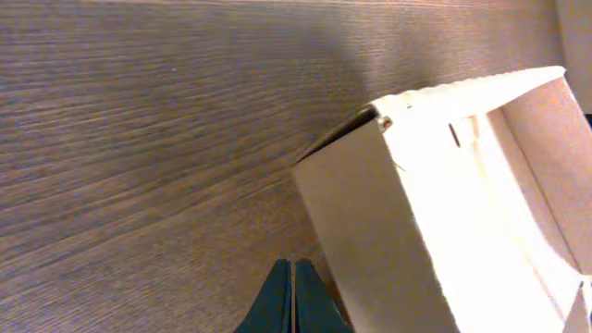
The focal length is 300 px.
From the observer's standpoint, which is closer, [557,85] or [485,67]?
[557,85]

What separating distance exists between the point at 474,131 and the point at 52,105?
8.44 inches

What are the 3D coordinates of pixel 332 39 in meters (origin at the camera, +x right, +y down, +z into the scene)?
(0.026, -0.094, 0.220)

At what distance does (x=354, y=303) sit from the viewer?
9.2 cm

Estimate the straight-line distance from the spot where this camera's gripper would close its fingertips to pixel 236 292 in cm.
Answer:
7.9

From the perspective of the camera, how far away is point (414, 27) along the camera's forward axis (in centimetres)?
29.1

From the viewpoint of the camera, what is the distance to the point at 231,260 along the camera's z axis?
0.160 metres

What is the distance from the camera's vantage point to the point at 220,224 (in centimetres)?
15.8

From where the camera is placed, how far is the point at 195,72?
15.6 cm

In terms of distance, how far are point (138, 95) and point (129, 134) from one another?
1.9 centimetres

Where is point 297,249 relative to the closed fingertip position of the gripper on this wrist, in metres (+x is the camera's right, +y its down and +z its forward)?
(0.001, 0.017, 0.091)

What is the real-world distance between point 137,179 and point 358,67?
0.177 metres

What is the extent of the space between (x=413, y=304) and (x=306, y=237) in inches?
4.62

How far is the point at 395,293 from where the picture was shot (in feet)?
0.262

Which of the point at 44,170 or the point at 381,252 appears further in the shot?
the point at 44,170

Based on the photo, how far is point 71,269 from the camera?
119 millimetres

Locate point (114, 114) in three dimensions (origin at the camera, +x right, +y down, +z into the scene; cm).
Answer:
(-8.1, -2.3, 13.2)

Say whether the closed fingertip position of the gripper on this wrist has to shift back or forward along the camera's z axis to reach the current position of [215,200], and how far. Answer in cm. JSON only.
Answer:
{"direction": "forward", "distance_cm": 6.1}

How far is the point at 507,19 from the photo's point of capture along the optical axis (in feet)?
1.491

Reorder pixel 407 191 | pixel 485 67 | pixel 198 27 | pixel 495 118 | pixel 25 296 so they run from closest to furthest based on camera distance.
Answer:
1. pixel 407 191
2. pixel 25 296
3. pixel 198 27
4. pixel 495 118
5. pixel 485 67

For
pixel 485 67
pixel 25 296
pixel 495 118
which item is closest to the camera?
pixel 25 296

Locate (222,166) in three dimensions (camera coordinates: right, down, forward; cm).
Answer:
(-4.0, -0.1, 16.1)

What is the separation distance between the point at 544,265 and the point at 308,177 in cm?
18.7

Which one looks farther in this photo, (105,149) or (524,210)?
(524,210)

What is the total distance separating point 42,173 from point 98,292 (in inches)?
2.09

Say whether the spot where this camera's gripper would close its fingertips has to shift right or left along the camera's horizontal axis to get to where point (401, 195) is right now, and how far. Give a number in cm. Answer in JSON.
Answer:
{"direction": "right", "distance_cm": 2.6}

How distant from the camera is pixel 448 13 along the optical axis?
336 millimetres
